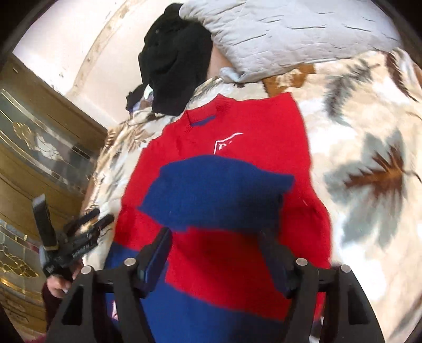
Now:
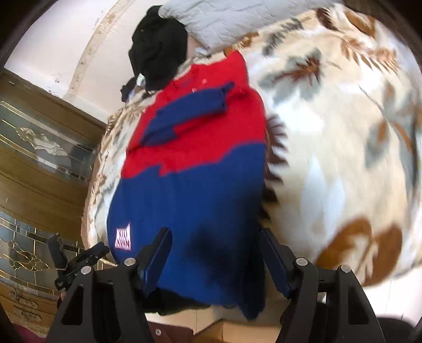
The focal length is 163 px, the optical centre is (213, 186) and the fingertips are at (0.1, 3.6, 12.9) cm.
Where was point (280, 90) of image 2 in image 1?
[356, 213]
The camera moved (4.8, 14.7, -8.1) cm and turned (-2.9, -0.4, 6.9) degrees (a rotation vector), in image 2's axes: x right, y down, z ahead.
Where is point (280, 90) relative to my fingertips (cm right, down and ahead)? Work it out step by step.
Same point in image 1: (356, 213)
Lens distortion: too large to triangulate
Depth by eye ≈ 19.6 cm
Right of the camera ≈ 9.9 cm
Down from the camera ≈ -14.1 cm
From the fingertips = (right, down, depth) − fingertips = (9.9, -14.1, 19.6) − (0.1, 3.6, 12.9) = (9.8, -17.7, 6.7) cm
Is that point where the fingertips would close? no
